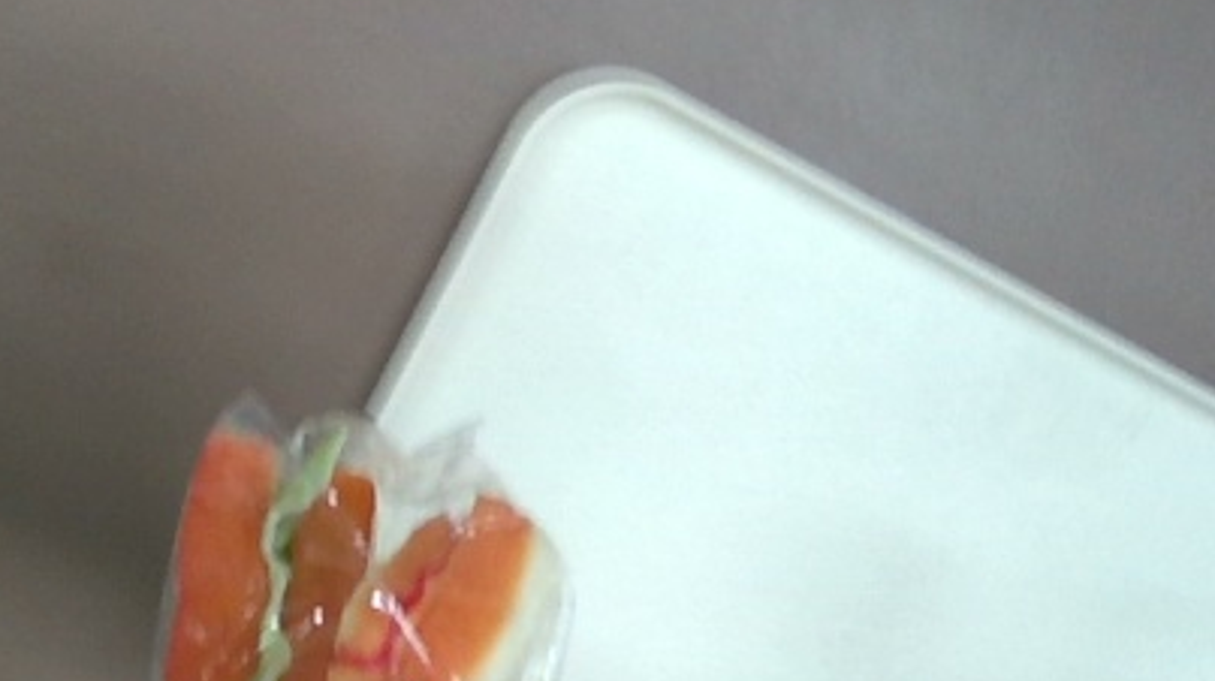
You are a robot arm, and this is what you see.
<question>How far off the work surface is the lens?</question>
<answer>38.6 centimetres</answer>
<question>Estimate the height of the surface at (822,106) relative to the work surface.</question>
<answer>0.0 centimetres</answer>
